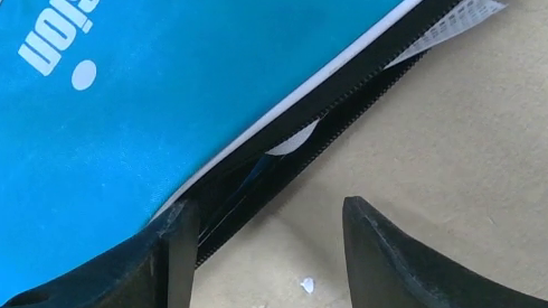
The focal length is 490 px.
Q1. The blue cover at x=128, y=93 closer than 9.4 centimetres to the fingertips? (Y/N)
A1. Y.

